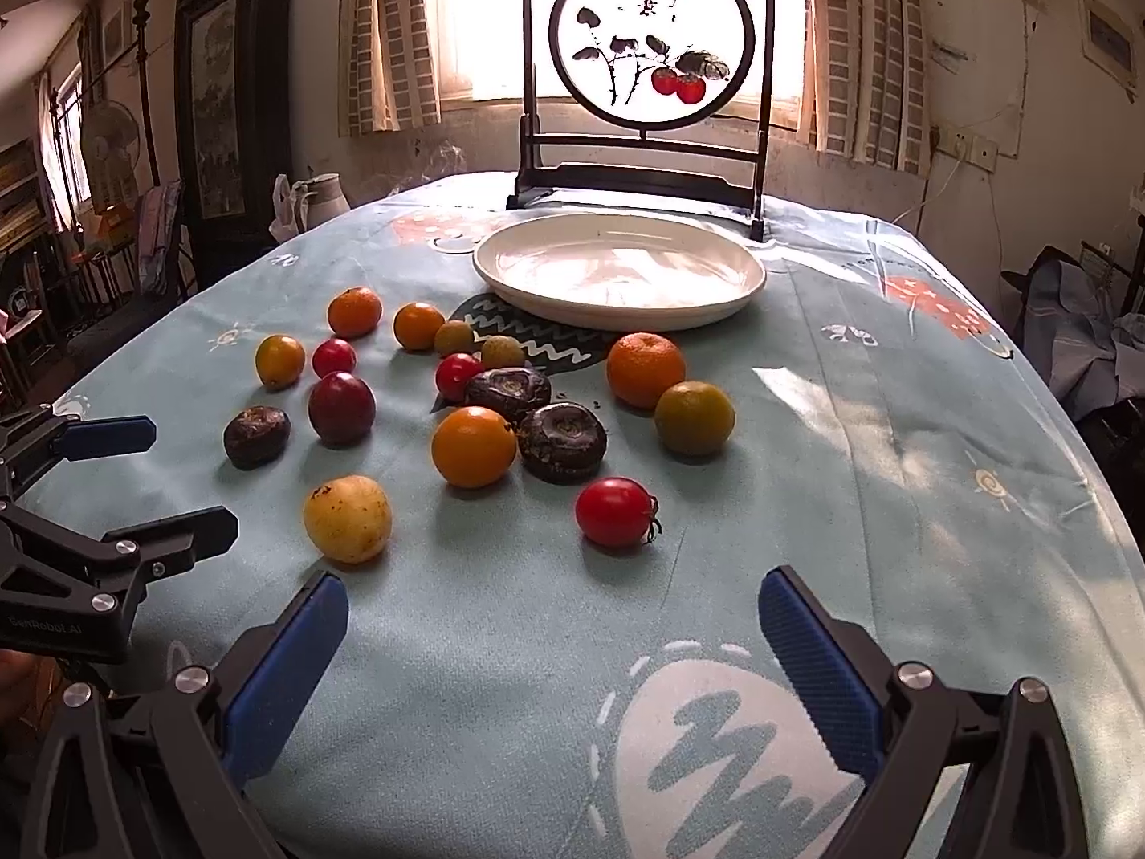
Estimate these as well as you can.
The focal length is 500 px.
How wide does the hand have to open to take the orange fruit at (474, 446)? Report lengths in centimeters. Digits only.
3.9
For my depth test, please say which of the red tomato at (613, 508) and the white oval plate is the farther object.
white oval plate
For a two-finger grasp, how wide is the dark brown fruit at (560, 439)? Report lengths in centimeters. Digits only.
4.3
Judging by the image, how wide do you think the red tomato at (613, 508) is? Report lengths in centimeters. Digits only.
3.3
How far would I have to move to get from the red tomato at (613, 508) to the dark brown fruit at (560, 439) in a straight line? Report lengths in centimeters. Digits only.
5.4
